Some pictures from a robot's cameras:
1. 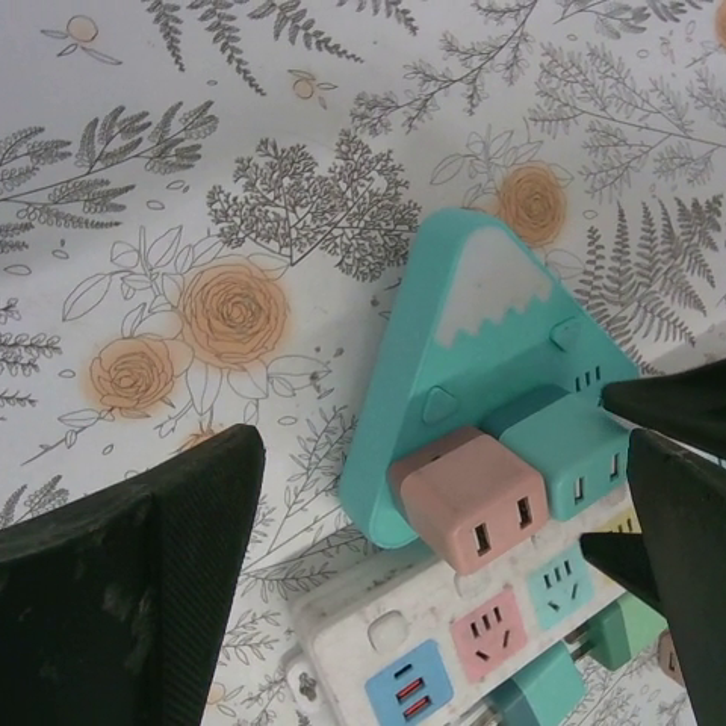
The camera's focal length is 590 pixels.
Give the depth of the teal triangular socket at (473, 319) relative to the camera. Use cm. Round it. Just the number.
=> 23
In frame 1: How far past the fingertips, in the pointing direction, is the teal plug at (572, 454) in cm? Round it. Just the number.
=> 3
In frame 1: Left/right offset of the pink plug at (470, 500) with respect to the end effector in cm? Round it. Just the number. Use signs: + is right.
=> +1
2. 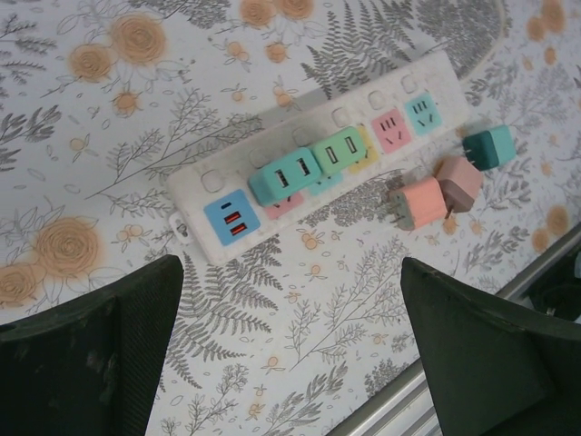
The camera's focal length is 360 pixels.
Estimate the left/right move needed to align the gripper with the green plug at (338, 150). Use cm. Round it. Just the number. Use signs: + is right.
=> +3
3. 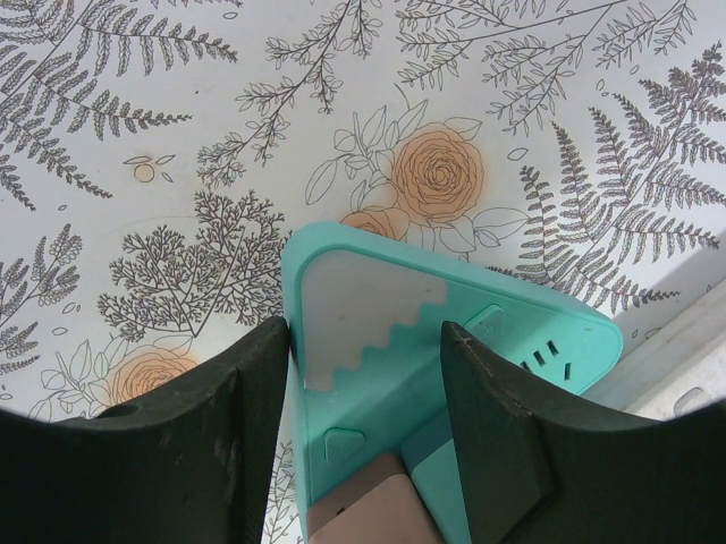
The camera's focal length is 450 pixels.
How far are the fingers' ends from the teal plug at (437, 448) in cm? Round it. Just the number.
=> 5
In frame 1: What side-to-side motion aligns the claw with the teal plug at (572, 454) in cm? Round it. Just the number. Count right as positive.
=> +5
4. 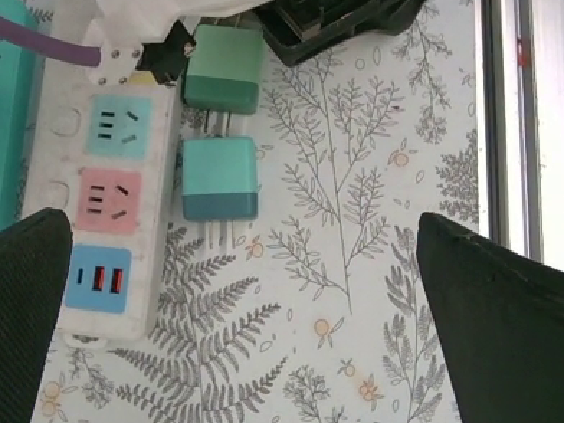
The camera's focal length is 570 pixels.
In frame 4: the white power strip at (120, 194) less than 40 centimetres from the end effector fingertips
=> Yes.
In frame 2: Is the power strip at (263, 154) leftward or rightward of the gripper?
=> left
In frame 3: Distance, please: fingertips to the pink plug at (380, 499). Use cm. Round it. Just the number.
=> 5
